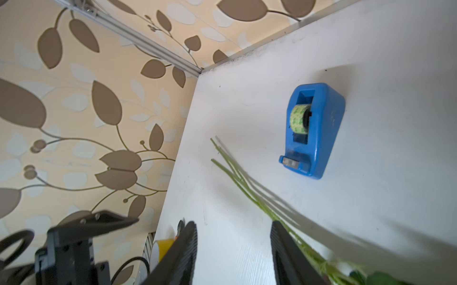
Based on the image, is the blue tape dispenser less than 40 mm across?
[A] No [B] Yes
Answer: A
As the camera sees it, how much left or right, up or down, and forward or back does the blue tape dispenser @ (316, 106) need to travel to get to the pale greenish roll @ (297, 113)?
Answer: 19 mm to the left / 6 mm down / 10 mm forward
